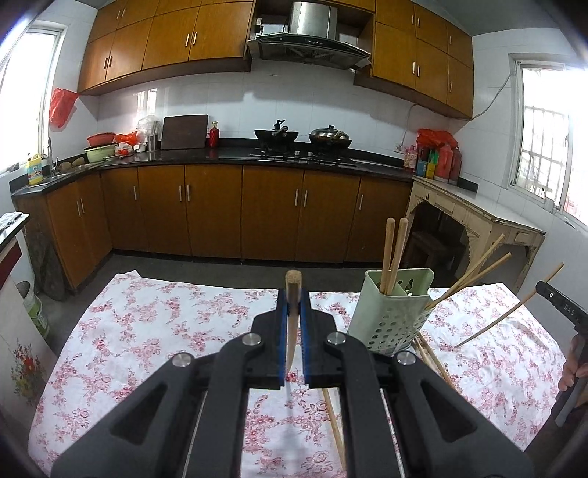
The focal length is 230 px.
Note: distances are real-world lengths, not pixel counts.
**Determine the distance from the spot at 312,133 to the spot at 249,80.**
74 centimetres

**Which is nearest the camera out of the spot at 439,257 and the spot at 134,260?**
the spot at 439,257

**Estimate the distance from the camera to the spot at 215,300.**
41 centimetres

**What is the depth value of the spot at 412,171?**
180 centimetres

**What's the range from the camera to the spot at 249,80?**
150 centimetres

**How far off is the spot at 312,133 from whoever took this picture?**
150 centimetres

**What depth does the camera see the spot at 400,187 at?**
144 centimetres

